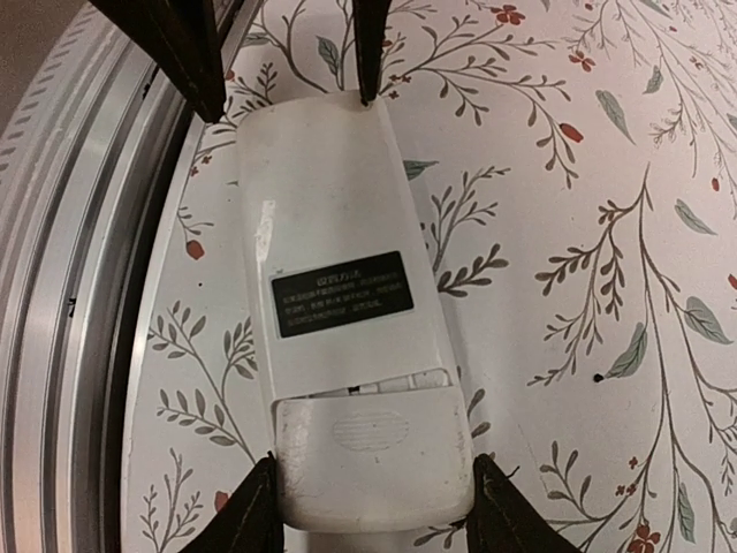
the black label at 364,288 measured width (millimetres) ... 17
the black label at 364,288 overall length (millimetres) ... 36
